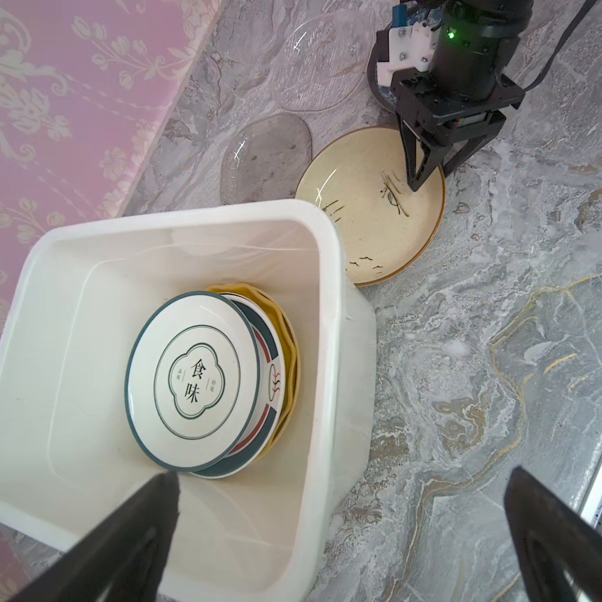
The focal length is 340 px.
Which way should the end effector shift to line up with the white plastic bin seen at (61, 462), left or right? -> left
Estimate how far the cream plate seen at (386, 218) sits to the left or right of the gripper tips. Give it in cm. Number only. Use signs: + is right. -> +5.8
How far ahead of your fingertips is the white plastic bin seen at (61, 462), counting only the way the gripper faces? Give it in cm. Number only. -> 16.6
